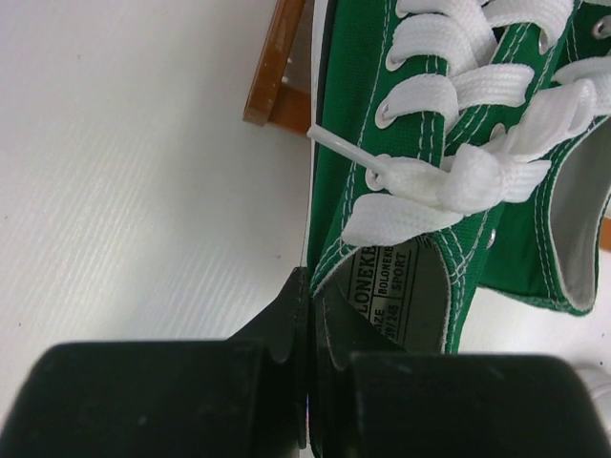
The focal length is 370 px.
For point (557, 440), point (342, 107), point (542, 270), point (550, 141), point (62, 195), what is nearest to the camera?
point (557, 440)

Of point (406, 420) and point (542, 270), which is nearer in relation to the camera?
point (406, 420)

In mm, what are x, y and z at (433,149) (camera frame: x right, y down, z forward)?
(32, -21, 96)

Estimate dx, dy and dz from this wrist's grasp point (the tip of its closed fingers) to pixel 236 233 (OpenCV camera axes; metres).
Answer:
(-0.042, -0.017, 0.060)

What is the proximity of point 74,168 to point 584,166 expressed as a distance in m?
0.237

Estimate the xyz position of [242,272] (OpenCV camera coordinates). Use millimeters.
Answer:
(-39, 24, 214)

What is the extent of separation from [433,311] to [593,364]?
27.5cm

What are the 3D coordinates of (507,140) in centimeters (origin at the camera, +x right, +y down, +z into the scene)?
(5.2, -2.4, 9.9)

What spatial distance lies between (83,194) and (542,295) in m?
0.218

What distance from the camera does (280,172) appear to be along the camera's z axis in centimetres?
21.0

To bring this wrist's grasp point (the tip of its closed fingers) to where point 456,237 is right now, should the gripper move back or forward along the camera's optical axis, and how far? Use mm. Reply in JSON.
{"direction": "back", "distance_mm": 50}

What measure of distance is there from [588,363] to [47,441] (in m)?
0.367

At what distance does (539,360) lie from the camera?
0.107 feet

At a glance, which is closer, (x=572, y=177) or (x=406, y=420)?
(x=406, y=420)

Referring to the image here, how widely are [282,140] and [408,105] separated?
0.117 metres

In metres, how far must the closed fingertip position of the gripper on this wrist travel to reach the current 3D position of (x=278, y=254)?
0.071

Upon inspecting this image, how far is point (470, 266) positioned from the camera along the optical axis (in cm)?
10.4

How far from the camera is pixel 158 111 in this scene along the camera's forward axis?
0.623ft

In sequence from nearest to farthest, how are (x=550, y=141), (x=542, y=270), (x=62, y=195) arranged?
(x=550, y=141)
(x=542, y=270)
(x=62, y=195)

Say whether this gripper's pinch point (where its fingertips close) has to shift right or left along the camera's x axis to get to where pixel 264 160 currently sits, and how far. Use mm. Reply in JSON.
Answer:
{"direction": "left", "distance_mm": 26}

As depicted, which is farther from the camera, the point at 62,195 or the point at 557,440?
the point at 62,195

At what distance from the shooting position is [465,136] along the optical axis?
0.100 metres

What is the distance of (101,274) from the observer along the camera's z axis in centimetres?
19.6

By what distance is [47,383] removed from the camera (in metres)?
0.032

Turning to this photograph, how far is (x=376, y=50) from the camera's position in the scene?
0.112 meters

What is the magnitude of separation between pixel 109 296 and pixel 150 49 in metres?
0.130

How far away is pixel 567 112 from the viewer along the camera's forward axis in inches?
3.77
